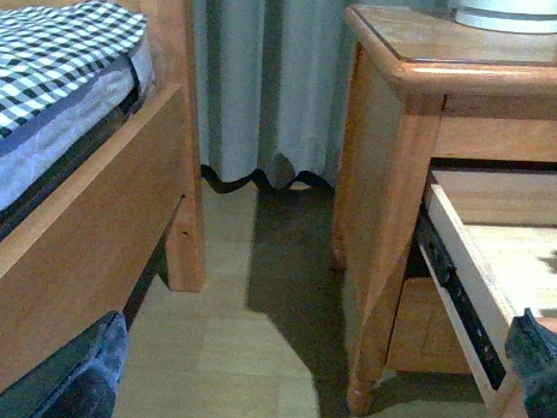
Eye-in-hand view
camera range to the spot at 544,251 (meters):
0.412
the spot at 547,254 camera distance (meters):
0.411
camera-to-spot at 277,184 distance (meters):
1.192
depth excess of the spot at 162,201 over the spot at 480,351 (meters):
0.290
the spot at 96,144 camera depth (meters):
0.480
